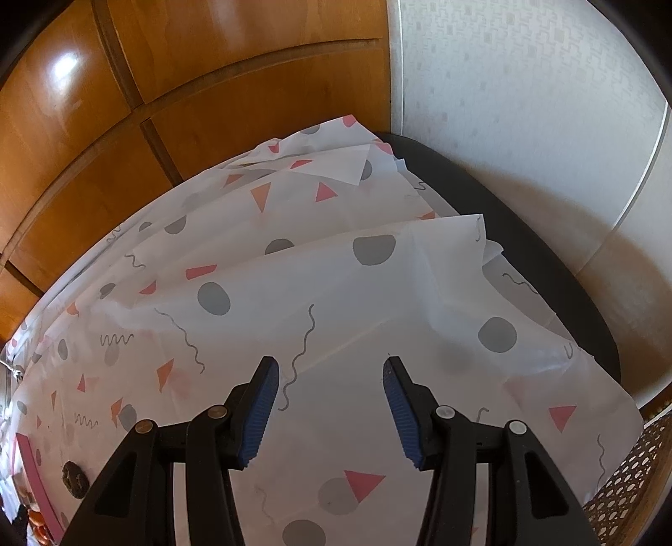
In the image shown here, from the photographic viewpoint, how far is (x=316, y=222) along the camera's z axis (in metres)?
0.26

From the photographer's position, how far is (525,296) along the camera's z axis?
19.8cm

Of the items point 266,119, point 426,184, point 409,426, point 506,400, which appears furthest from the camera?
point 266,119

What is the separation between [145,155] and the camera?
0.26 m

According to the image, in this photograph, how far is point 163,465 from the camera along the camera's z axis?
5.5cm

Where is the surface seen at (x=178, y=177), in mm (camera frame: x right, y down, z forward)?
(-230, -175, 313)

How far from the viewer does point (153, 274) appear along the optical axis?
0.813 feet

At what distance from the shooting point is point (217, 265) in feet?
0.82

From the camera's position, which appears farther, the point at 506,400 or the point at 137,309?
the point at 137,309

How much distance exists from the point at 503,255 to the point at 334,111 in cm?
33.5

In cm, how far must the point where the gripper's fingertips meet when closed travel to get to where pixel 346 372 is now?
6.0

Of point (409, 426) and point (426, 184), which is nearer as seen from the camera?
point (409, 426)

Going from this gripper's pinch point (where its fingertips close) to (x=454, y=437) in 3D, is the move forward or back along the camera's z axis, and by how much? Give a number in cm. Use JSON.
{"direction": "back", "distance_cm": 6.8}

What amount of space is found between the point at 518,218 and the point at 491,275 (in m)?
0.12

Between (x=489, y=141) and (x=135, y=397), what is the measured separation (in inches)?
20.37

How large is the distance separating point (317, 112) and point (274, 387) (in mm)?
401

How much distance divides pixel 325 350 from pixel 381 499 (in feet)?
0.40

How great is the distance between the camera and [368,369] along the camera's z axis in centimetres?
18.3

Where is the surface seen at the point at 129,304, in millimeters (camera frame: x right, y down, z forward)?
(-222, 12, 223)

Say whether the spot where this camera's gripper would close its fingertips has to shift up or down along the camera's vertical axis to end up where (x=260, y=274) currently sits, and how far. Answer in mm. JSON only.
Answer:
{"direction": "up", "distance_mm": 51}

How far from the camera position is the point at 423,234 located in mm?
173

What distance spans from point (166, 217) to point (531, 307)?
0.46 metres

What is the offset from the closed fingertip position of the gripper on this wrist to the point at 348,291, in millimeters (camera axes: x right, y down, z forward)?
(12, -38, 61)

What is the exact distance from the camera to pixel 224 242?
261 millimetres

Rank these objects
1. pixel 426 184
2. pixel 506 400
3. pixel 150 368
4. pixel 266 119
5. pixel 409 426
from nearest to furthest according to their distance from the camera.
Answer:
1. pixel 409 426
2. pixel 506 400
3. pixel 150 368
4. pixel 426 184
5. pixel 266 119

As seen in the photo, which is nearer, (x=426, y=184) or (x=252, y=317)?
(x=252, y=317)

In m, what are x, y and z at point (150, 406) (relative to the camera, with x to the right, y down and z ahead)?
(-0.170, 0.107, 0.183)
